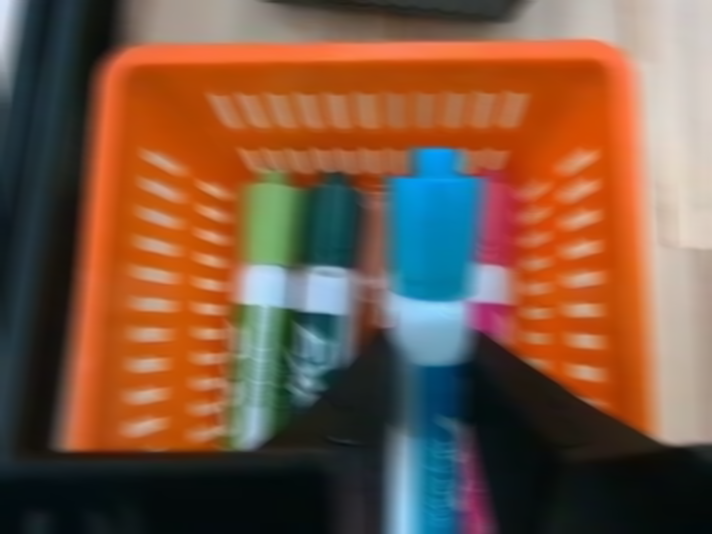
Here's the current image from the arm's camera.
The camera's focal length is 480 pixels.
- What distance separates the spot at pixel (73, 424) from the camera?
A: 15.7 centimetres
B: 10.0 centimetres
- B
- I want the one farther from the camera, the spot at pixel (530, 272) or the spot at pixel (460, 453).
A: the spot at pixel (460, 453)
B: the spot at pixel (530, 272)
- B
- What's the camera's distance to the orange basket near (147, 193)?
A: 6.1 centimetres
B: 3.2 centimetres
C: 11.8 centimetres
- C
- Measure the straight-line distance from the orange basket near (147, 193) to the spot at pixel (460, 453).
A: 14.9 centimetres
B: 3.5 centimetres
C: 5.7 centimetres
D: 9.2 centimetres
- D
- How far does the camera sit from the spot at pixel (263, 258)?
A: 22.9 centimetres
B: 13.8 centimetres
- B
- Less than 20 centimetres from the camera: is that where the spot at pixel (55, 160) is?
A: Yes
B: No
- A
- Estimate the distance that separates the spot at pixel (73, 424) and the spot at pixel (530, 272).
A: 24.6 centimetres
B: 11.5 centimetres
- B
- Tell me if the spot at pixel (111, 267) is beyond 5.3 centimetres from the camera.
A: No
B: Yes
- B
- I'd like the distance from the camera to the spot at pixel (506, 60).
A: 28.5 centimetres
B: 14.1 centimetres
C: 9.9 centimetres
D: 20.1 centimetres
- C
